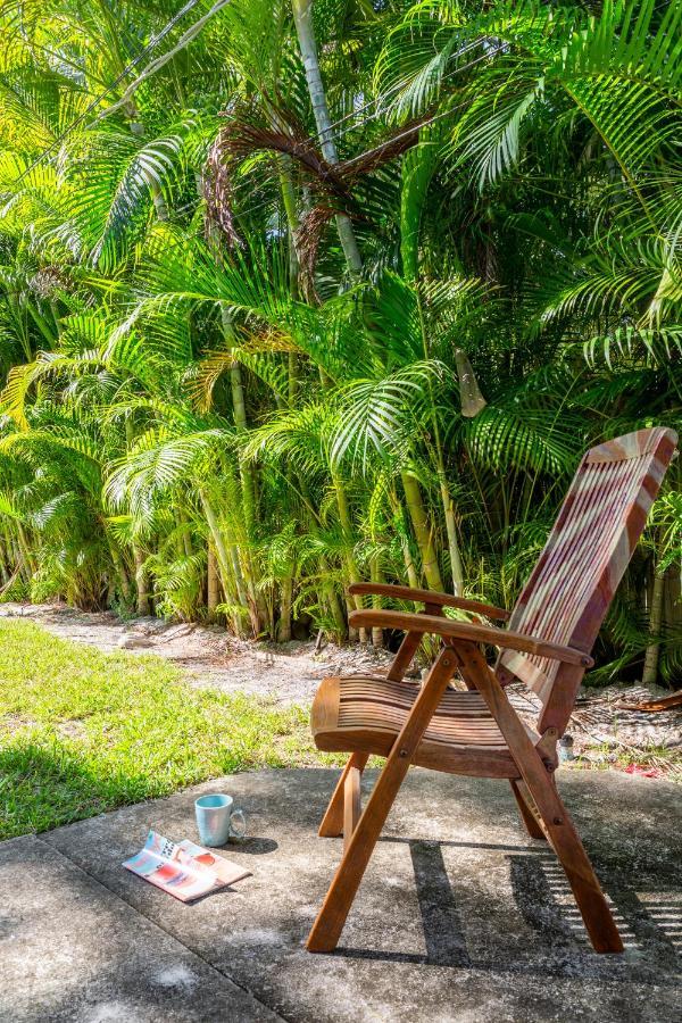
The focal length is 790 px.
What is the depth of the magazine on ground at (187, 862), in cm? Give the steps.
Opposite edges: (148, 832), (241, 880)
True span ≈ 27.4 cm
Span in the image = √((241 − 148)² + (880 − 832)²) = 105 px
Distance from the camera = focal length × true span / span in the image = 790 × 27.4 / 105 = 206.2 cm
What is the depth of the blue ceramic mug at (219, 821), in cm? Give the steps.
Opposite edges: (217, 793), (217, 848)
True span ≈ 15.7 cm
Span in the image = 848 − 793 = 55 px
Distance from the camera = focal length × true span / span in the image = 790 × 15.7 / 55 = 225.5 cm
